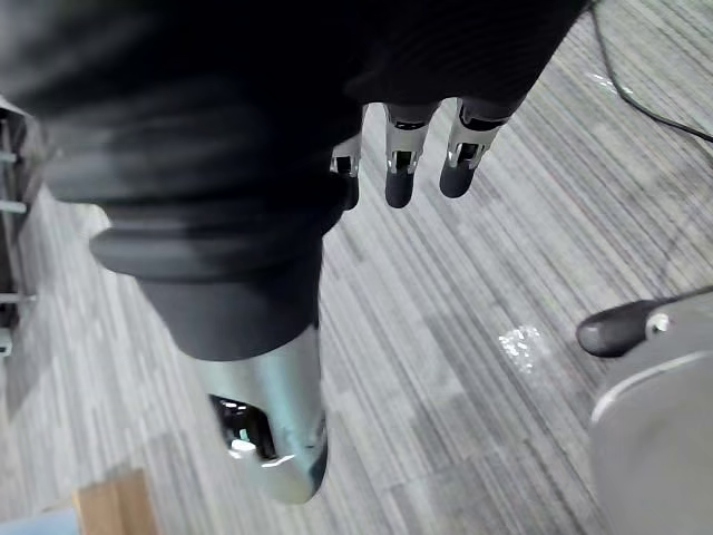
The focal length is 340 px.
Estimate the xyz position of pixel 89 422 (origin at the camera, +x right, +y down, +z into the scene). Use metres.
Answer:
(-1.168, 0.656, 1.514)

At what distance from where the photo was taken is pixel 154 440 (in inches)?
47.39

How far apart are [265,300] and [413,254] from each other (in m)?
0.635

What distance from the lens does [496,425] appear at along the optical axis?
57.5 centimetres

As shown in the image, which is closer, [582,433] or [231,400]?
[231,400]

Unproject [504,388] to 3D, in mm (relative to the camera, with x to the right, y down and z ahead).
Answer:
(264, 187, 573)

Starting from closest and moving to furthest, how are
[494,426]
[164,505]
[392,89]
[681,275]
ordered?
1. [392,89]
2. [681,275]
3. [494,426]
4. [164,505]

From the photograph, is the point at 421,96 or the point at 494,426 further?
the point at 494,426

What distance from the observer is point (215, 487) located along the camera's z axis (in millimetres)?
995

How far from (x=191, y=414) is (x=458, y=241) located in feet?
3.204

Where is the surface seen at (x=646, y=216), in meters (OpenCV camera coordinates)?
(0.440, -0.090, 0.498)

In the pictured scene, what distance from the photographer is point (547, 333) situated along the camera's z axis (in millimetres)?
546

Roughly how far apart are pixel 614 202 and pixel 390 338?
1.431 feet

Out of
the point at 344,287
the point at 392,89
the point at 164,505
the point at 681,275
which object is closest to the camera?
the point at 392,89

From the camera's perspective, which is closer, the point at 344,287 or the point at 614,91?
the point at 614,91

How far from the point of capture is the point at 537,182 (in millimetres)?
574

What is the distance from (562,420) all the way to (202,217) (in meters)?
0.638

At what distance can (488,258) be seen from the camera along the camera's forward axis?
60.1 centimetres

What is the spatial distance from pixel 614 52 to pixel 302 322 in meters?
0.769

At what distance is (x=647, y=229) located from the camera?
497mm

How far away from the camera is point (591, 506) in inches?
19.64

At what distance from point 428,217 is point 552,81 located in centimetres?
29.9

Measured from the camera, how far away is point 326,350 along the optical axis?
78.0 cm
